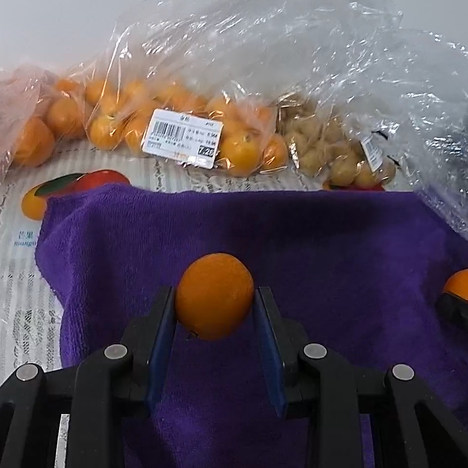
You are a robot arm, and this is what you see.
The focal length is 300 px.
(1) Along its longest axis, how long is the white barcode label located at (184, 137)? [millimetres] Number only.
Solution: 58
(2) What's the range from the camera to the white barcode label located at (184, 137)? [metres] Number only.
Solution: 0.222
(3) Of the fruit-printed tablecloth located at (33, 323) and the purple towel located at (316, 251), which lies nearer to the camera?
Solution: fruit-printed tablecloth
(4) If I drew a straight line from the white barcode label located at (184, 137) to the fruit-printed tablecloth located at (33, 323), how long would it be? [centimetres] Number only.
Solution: 16.8
